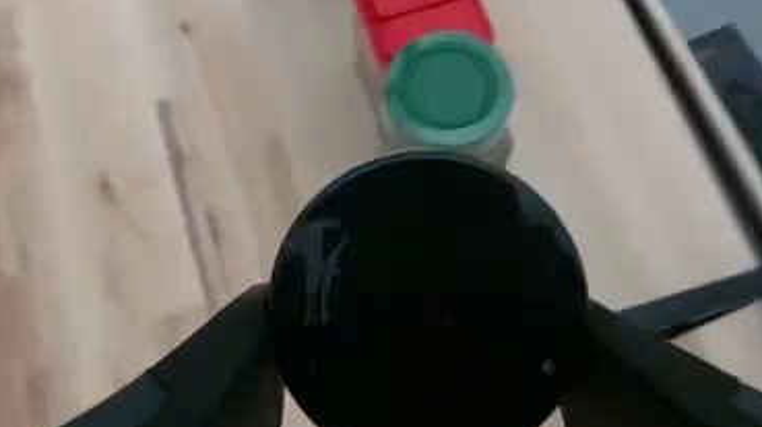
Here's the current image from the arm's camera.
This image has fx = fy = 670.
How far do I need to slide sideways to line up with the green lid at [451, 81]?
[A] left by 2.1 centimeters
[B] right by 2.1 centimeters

[B] right by 2.1 centimeters

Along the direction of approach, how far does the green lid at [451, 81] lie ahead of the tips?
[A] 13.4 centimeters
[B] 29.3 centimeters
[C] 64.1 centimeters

[A] 13.4 centimeters

